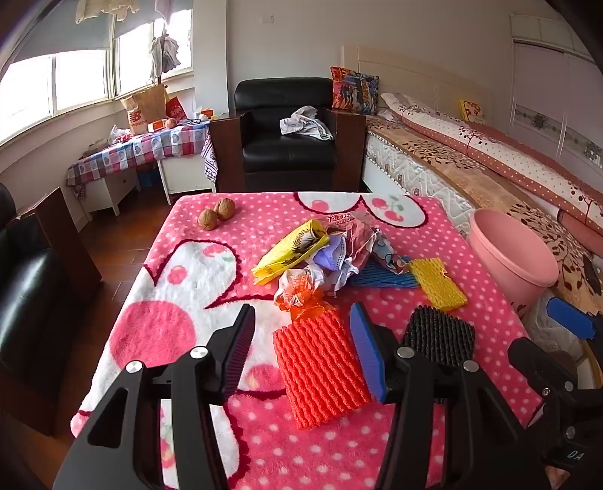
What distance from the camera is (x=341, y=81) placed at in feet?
4.536

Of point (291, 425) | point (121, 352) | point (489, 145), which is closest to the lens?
point (291, 425)

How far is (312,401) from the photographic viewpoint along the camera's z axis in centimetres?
14.0

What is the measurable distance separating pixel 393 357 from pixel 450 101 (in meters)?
2.503

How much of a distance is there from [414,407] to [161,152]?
159.0cm

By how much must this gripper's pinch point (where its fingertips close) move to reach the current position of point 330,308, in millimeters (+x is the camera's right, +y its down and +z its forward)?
(26, 21, 79)

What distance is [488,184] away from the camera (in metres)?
0.546

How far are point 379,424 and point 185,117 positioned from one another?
2236 millimetres

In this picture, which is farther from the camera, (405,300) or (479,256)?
(479,256)

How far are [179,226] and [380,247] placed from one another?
0.306 meters

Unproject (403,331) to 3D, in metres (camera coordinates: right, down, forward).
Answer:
(0.107, 0.087, 0.217)

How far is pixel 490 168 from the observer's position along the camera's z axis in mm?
653

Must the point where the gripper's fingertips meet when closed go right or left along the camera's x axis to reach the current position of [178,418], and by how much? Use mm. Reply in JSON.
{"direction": "left", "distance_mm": 34}

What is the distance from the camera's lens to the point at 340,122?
118.4cm

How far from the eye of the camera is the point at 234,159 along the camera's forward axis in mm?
1255

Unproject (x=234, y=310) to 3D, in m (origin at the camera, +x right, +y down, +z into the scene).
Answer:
(-0.073, 0.067, 0.238)

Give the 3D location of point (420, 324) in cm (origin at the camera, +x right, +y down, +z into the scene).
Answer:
(11.7, 7.6, 20.1)

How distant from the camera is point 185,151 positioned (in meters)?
1.203

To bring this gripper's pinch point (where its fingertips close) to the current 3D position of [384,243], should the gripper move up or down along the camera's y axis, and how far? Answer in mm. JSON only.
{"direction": "up", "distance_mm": 41}

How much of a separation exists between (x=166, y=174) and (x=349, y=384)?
1.619 m

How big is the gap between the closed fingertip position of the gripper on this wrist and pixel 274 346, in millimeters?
84

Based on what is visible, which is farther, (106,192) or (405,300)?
(106,192)

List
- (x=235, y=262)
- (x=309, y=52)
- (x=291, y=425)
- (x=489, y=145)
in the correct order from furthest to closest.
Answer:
(x=309, y=52), (x=489, y=145), (x=235, y=262), (x=291, y=425)

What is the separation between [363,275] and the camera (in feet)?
0.883

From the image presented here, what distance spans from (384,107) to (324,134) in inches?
26.48

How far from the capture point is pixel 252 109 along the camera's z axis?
1.514 m

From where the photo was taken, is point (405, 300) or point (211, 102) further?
point (211, 102)
